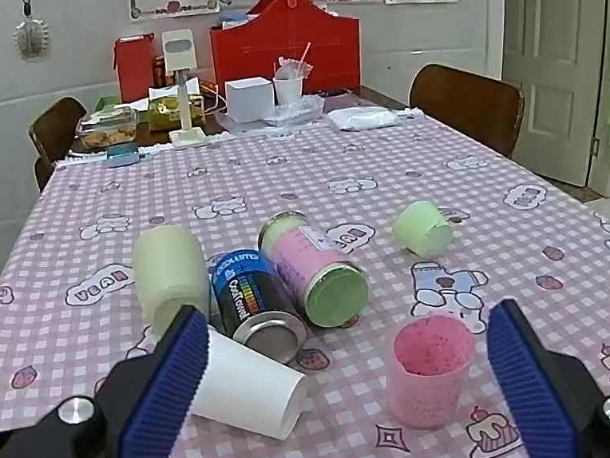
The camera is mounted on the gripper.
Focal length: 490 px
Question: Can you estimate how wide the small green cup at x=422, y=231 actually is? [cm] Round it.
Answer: about 7 cm

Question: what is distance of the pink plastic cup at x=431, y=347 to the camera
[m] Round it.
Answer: about 0.36 m

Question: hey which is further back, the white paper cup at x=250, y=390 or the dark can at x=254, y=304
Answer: the dark can

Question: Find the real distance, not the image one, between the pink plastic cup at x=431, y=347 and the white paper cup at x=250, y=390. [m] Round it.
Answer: about 0.14 m

